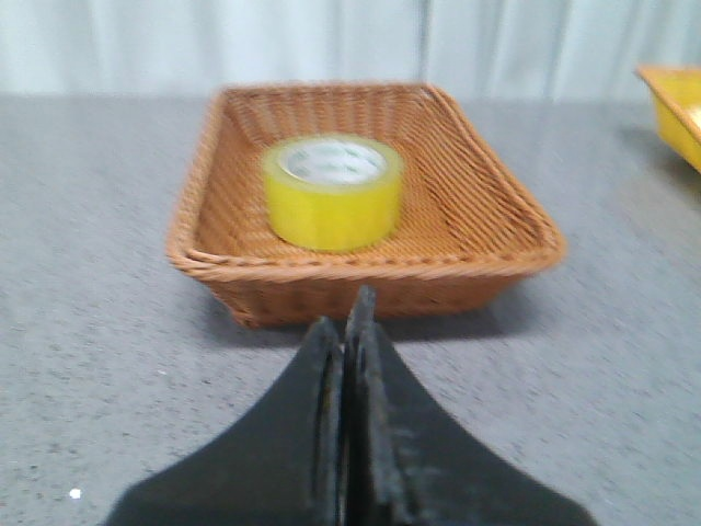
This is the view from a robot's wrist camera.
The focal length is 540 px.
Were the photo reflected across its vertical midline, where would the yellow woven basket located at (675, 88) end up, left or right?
left
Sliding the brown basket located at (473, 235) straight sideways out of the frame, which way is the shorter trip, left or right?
right
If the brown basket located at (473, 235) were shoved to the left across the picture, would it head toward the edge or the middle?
the middle
